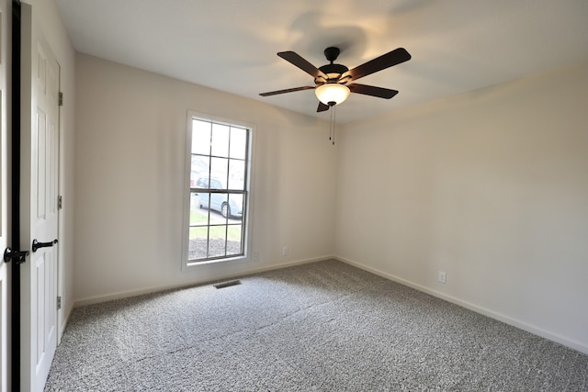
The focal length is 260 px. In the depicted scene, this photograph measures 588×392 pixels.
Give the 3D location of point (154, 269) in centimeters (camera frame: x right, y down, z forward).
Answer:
(-153, 81, 287)

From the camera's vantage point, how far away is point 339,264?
13.6ft

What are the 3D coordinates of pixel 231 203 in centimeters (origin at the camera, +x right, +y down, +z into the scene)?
(-83, 10, 349)

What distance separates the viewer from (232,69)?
8.41ft

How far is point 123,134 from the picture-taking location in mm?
2600

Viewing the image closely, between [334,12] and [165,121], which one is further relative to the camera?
[165,121]

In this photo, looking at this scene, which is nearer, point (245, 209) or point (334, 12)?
point (334, 12)

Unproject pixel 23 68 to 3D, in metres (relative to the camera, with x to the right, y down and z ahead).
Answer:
(-1.20, -0.57, 1.16)

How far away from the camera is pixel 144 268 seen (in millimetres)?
2807

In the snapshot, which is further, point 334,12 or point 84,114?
point 84,114

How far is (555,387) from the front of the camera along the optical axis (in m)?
1.74

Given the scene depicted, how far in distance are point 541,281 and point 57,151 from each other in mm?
4057

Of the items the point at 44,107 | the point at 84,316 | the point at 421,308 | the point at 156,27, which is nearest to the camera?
the point at 44,107

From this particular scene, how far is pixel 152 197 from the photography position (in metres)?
2.80

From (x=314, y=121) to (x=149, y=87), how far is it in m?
2.30

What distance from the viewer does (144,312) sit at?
2.43 metres

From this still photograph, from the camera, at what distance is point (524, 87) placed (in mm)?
2473

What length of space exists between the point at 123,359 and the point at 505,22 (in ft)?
11.2

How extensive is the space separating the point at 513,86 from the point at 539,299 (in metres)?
2.02

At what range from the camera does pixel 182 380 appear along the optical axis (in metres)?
1.64

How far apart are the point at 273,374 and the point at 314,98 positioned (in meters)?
2.89

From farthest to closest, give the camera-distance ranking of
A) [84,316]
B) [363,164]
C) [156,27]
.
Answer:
[363,164] → [84,316] → [156,27]

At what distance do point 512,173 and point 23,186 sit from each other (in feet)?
12.0
